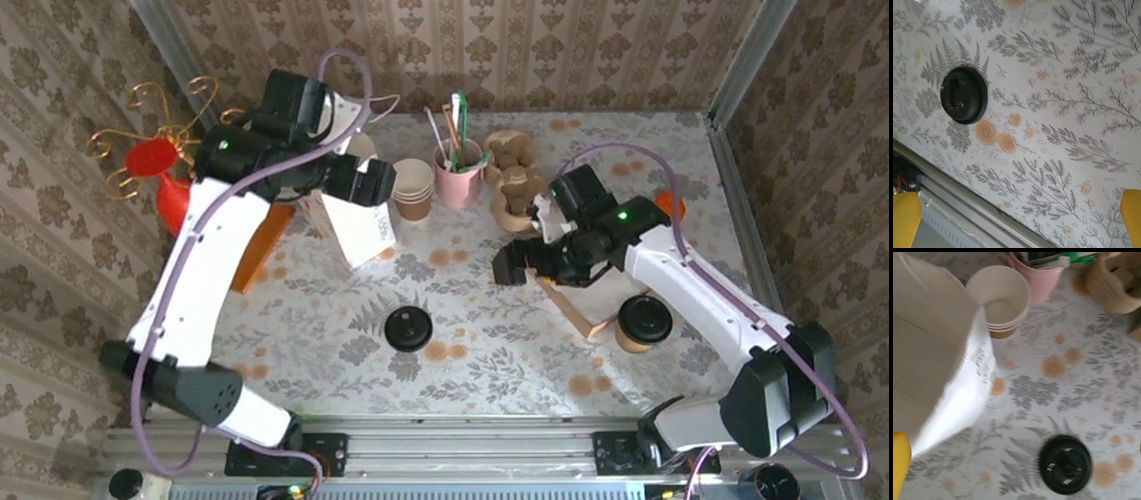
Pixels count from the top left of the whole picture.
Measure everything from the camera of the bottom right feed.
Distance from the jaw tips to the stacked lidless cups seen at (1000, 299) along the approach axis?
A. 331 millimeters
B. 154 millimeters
A

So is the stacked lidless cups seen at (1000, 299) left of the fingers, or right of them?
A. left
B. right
A

